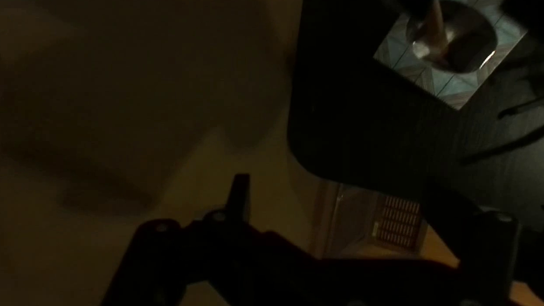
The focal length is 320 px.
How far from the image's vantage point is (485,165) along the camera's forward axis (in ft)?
1.507

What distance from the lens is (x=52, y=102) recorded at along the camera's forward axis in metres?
0.251

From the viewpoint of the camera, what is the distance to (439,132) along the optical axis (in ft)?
1.556

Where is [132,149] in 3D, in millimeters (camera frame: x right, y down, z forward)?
(-139, -3, 321)

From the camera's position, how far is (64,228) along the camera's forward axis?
28.5 centimetres

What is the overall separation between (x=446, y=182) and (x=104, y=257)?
0.467 meters

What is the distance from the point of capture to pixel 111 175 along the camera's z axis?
310mm

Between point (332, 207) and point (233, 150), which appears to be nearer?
point (233, 150)

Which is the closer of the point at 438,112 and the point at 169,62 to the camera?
the point at 169,62

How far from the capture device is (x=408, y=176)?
507 millimetres

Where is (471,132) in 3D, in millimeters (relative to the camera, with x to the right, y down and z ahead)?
(286, -29, 458)

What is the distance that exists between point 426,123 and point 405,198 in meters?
0.125

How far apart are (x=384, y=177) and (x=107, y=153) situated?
1.330 ft

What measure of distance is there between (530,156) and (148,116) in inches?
19.38

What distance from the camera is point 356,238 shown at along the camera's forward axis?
123.0 centimetres

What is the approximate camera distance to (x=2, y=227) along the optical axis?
9.67 inches

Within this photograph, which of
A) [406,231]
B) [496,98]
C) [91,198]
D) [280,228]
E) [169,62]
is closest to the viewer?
[91,198]

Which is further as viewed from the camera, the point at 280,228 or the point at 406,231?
the point at 406,231

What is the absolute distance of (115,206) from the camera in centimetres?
32.1

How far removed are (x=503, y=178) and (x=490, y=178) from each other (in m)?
0.016

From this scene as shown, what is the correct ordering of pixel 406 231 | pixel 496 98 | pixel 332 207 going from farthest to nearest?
pixel 406 231
pixel 332 207
pixel 496 98

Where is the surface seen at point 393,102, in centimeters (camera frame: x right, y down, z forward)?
(18.5, -7.7, 48.9)

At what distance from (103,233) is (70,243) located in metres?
0.029
